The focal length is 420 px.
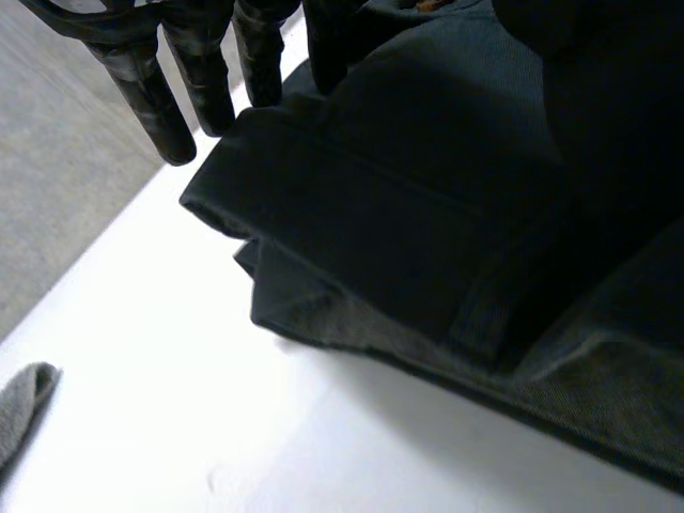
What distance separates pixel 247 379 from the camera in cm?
19.8

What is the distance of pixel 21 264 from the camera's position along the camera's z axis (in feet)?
1.779

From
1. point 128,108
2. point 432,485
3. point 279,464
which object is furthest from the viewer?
point 128,108

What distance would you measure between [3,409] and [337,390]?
265mm

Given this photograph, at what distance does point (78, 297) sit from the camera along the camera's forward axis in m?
0.449

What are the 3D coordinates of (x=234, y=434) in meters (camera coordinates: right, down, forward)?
(-0.047, 0.075, 0.181)

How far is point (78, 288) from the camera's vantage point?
476 millimetres

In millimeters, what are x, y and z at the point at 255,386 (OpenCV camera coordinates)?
(-40, 58, 192)

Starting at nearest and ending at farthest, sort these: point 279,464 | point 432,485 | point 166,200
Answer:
point 432,485, point 279,464, point 166,200

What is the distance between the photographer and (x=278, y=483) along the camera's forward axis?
15.2cm

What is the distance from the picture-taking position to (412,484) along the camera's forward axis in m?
0.130

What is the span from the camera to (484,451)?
0.128m

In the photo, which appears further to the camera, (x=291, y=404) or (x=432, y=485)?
(x=291, y=404)

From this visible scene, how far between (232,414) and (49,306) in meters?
0.446

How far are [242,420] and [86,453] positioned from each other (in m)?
0.126

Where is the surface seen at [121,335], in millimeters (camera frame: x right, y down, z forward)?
(-166, 56, 312)

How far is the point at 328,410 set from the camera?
0.531 ft

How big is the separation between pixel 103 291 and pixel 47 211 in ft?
0.743

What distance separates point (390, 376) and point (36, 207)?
57.1cm

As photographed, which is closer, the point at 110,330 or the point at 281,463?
the point at 281,463

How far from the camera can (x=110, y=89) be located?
0.555m

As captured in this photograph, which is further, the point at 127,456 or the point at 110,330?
the point at 110,330

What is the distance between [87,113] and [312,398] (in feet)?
1.821
